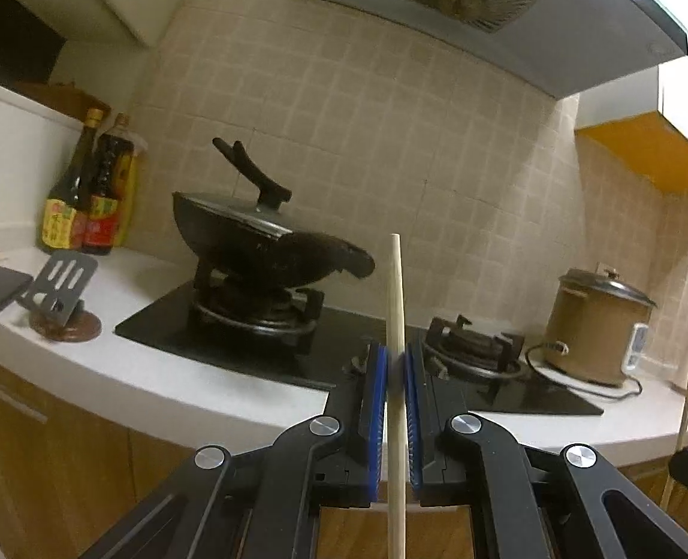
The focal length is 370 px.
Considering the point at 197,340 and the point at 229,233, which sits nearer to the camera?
the point at 197,340

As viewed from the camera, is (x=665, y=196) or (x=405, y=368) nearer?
(x=405, y=368)

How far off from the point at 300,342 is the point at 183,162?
569mm

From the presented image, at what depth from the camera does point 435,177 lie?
0.89 meters

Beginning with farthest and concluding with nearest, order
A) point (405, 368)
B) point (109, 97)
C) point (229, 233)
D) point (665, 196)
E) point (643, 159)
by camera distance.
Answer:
1. point (665, 196)
2. point (643, 159)
3. point (109, 97)
4. point (229, 233)
5. point (405, 368)

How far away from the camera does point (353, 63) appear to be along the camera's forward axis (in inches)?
32.10

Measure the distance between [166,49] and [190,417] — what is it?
90.6 centimetres

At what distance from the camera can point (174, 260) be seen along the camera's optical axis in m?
0.84

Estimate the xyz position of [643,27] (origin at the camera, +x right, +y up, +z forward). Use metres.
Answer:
(0.581, 0.513, 0.419)

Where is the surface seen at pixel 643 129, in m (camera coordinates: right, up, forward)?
(0.799, 0.408, 0.690)

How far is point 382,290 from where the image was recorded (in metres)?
0.91

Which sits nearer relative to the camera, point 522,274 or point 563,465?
point 563,465

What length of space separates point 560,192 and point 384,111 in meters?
0.57

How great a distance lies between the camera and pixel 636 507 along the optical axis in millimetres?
42

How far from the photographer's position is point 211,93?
30.97 inches

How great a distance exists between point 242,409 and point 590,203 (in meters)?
1.14

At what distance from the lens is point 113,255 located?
68.7cm

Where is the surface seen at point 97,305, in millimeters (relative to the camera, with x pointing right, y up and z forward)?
(-334, -38, 415)

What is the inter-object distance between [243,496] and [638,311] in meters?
0.87

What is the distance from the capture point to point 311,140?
33.01 inches

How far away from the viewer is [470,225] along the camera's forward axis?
920 mm

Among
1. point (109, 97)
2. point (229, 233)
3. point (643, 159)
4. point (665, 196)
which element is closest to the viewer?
point (229, 233)

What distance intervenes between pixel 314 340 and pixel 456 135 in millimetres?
658
